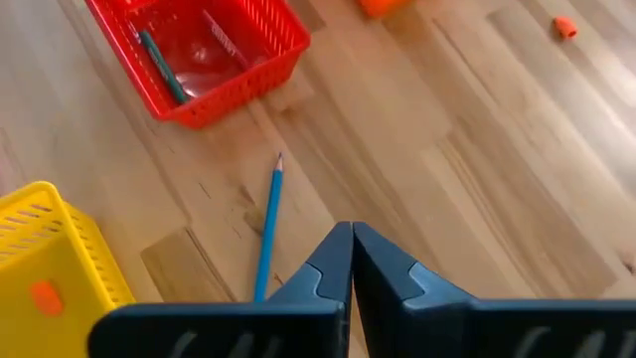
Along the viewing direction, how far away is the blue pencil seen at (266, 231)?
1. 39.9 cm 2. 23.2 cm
2
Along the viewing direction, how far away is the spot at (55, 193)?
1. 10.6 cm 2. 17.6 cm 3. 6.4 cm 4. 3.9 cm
2
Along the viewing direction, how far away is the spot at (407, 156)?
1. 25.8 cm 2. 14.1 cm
1
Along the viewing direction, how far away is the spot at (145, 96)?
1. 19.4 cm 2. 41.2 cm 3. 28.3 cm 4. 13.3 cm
1
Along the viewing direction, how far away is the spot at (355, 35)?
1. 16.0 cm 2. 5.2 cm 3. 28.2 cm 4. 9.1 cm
3
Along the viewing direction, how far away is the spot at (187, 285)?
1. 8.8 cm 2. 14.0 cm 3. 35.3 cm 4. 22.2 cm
4
